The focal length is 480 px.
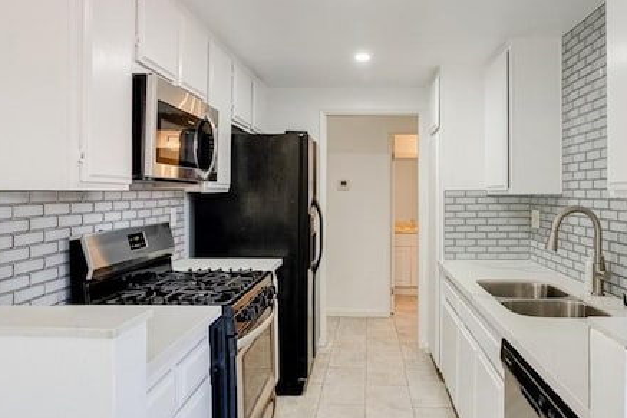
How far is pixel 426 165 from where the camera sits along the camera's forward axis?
13.4 feet

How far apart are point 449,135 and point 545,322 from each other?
1.94 m

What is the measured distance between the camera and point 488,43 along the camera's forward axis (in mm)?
2865

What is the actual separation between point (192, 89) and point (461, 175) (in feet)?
6.24

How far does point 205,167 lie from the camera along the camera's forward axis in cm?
247

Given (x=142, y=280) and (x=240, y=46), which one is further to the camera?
(x=240, y=46)

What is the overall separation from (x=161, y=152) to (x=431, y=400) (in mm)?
2321

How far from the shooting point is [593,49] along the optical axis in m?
2.28

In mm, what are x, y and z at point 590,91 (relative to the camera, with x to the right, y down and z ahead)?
(1401, -595, 2310)

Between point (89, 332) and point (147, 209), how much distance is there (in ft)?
6.00

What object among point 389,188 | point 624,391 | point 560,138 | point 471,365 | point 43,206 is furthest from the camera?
point 389,188

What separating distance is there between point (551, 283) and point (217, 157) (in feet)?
6.50

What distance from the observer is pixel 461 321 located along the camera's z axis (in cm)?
252

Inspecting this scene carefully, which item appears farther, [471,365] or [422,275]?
[422,275]

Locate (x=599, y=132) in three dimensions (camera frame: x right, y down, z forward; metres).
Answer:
(1.39, -0.37, 2.22)

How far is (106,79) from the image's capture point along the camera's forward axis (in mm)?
1693

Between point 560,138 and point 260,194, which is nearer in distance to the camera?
point 560,138

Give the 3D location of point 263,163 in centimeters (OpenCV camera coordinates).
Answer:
(-33, -31, 329)

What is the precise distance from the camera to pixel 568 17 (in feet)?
7.82

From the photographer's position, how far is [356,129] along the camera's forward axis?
5.50m

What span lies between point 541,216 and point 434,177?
97cm

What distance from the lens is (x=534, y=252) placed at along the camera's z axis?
3.14m

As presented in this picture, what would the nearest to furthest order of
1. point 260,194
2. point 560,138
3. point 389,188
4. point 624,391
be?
point 624,391 < point 560,138 < point 260,194 < point 389,188
